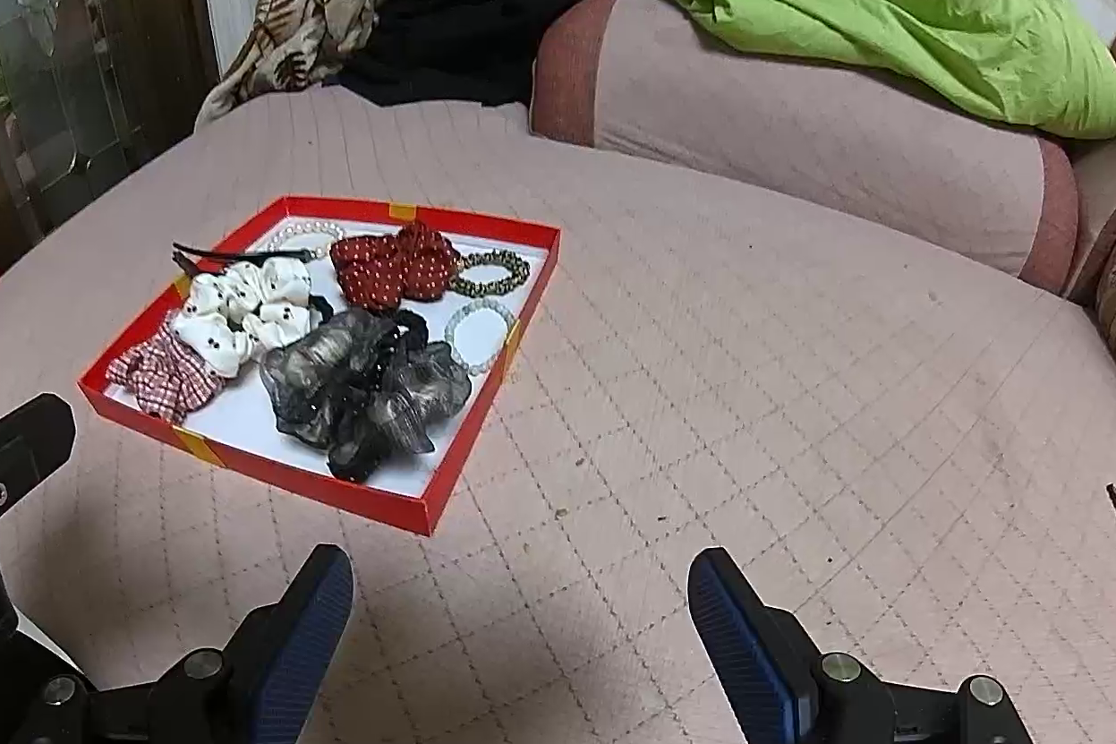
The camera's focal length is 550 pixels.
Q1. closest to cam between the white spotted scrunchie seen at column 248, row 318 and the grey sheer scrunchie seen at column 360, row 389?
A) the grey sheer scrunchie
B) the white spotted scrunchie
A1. A)

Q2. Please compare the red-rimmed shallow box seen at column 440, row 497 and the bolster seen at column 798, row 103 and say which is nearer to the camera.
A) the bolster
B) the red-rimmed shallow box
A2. B)

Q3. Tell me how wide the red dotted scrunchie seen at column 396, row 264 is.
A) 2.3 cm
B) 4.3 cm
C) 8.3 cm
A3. C)

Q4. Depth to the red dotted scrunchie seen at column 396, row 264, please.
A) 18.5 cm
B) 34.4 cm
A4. B)

